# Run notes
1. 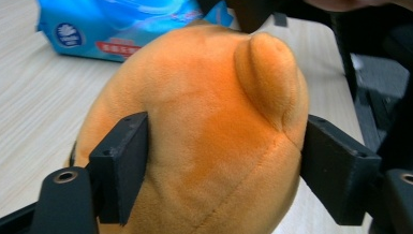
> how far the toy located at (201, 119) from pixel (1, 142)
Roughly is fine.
0.20m
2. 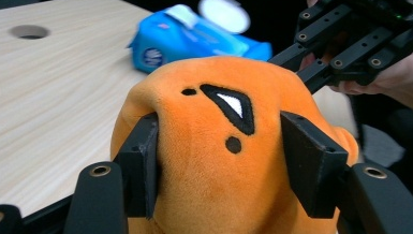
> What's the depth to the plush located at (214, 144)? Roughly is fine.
0.08m
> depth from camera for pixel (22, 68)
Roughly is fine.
0.28m
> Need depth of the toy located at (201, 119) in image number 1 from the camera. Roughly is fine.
0.09m
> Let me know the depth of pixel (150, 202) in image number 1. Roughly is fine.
0.09m
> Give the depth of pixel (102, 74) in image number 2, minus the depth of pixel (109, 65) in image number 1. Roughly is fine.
0.04m
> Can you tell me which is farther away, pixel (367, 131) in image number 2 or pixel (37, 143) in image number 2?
pixel (367, 131) in image number 2
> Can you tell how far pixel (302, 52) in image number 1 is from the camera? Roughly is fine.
0.32m
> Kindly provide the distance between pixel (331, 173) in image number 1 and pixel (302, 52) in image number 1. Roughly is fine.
0.28m
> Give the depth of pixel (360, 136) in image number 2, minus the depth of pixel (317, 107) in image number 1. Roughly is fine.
0.12m
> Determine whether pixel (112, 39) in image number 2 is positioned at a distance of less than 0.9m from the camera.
yes
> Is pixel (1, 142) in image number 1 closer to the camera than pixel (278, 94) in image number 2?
no
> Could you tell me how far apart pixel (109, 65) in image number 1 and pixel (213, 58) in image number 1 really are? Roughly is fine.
0.22m
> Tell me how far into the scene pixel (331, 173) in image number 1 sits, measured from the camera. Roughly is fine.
0.08m
